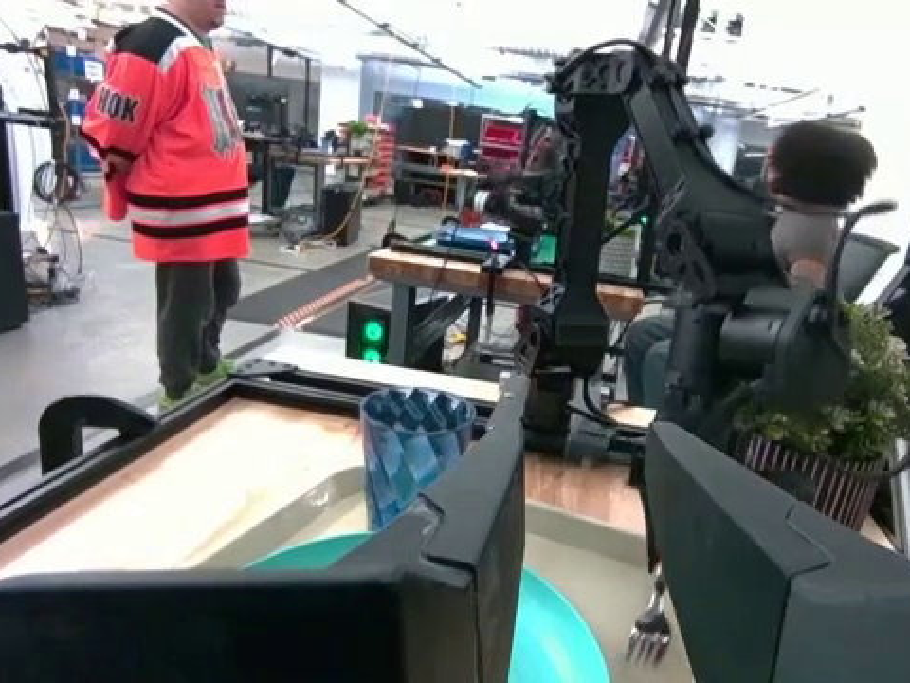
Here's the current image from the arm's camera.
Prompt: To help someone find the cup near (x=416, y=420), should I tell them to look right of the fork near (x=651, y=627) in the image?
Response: No

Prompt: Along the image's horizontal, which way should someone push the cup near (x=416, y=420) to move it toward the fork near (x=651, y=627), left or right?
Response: Right

